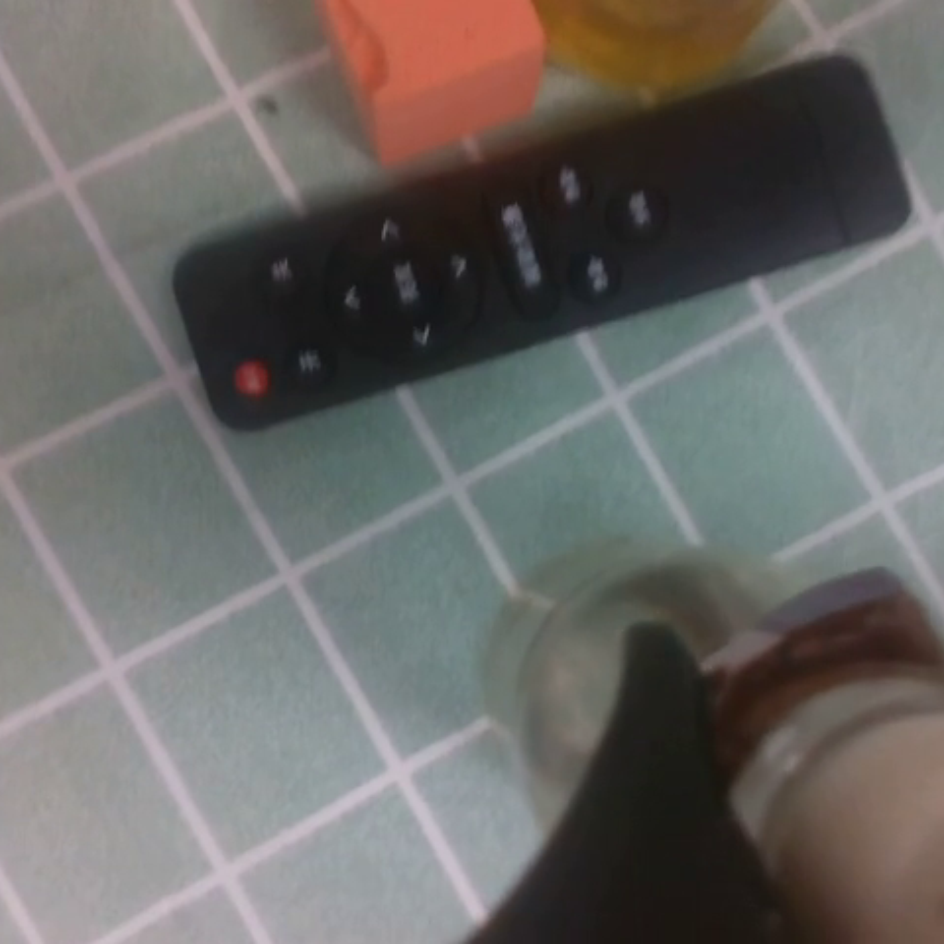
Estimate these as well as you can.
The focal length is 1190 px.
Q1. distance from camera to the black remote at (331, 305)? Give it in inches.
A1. about 9.9 in

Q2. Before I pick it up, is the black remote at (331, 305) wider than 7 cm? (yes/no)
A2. no

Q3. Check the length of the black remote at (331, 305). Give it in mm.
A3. about 160 mm

